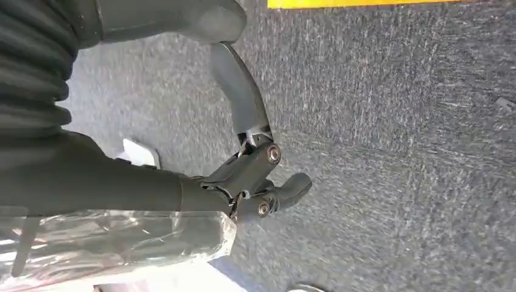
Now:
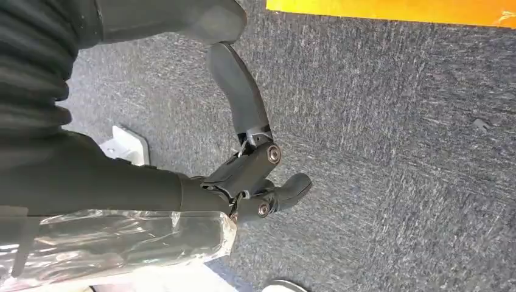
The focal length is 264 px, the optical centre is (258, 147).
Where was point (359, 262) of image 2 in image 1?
[384, 261]
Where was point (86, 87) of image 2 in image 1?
[96, 104]
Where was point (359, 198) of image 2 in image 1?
[378, 193]
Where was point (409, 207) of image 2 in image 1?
[433, 198]
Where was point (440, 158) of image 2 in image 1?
[462, 143]
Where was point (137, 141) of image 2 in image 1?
[148, 153]
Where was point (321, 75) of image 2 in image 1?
[328, 68]
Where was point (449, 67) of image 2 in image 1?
[464, 45]
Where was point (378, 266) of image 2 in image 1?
[404, 264]
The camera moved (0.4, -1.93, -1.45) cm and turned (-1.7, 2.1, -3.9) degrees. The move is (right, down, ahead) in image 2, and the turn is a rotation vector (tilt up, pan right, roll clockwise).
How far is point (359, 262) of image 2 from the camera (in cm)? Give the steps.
Same point in image 1: (384, 261)
Lens distortion: small
With the camera's turn undone = (384, 261) rotated by (1.7, -2.1, 3.9) degrees = (363, 258)
Parallax in x = 363 - 359 = 4 px, too small to triangulate
Estimated depth ≈ 74.3 cm
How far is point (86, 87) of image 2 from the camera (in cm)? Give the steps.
Same point in image 1: (96, 104)
Lens distortion: small
With the camera's turn undone = (96, 104) rotated by (1.7, -2.1, 3.9) degrees = (85, 83)
Parallax in y = 83 - 87 = -4 px, too small to triangulate
Estimated depth ≈ 149.4 cm
